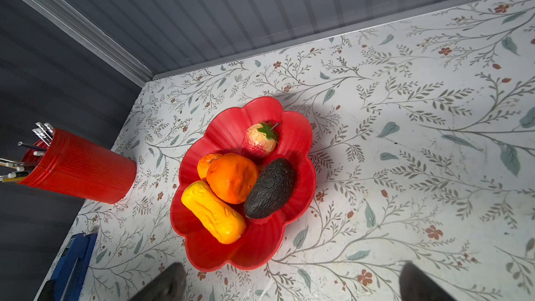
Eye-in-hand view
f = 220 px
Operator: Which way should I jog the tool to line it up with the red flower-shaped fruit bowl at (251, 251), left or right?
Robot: left
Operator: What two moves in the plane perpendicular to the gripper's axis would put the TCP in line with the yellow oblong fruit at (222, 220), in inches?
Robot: 3.8in left, 5.0in down
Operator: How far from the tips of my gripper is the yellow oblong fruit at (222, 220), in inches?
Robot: 9.2in
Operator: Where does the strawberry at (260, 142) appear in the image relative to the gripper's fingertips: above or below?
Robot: above
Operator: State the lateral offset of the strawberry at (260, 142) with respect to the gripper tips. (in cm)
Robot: 4.8cm left
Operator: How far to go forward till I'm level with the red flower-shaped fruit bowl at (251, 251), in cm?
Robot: 13.9cm
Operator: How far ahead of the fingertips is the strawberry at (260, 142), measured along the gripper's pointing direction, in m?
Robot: 0.247m
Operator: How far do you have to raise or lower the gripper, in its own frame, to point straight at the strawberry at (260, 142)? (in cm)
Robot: 5.1cm down
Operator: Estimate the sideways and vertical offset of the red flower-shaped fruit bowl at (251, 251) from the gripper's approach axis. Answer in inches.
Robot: 2.1in left, 5.9in down
